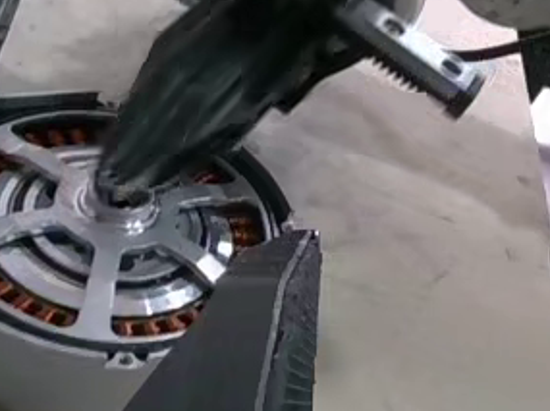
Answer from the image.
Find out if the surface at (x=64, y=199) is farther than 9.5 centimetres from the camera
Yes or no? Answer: Yes.
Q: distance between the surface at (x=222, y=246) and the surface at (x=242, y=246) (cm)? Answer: The straight-line distance between the surface at (x=222, y=246) and the surface at (x=242, y=246) is 0.6 centimetres.
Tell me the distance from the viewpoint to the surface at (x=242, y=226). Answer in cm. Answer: From the viewpoint of this photo, the surface at (x=242, y=226) is 21.1 centimetres away.
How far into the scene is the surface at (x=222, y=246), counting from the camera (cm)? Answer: In camera coordinates, the surface at (x=222, y=246) has a depth of 20.4 centimetres.
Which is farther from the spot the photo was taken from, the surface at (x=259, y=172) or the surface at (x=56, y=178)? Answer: Of the surface at (x=259, y=172) and the surface at (x=56, y=178), the more remote from the camera is the surface at (x=259, y=172).
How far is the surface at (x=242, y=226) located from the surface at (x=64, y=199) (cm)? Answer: The surface at (x=64, y=199) lies at a distance from the surface at (x=242, y=226) of about 4.7 centimetres.
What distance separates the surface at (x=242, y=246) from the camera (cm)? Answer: From the lens, the surface at (x=242, y=246) is about 20.7 centimetres away.
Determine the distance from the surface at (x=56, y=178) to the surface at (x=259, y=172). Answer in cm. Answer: The direct distance between the surface at (x=56, y=178) and the surface at (x=259, y=172) works out to 5.9 centimetres.
